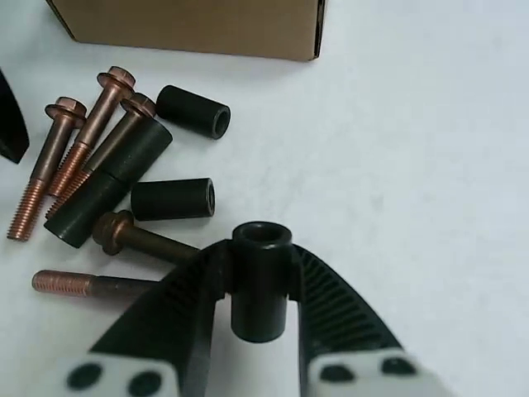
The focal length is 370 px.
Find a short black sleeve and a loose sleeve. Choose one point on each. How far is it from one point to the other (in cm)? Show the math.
Short black sleeve: pixel (260, 277), depth ~ 11.8 cm
Loose sleeve: pixel (172, 199), depth ~ 16.7 cm
Difference across the image ~ 4.8 cm
Depth difference = 16.7 - 11.8 = 4.9 cm
Distance = sqrt(difference across the image**2 + depth difference**2) = sqrt(4.8**2 + 4.9**2) = 6.9 cm
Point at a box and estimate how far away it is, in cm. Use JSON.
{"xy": [191, 29], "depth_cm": 20.4}
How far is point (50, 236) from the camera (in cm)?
17.8
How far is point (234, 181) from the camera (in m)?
0.186
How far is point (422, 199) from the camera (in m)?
0.177
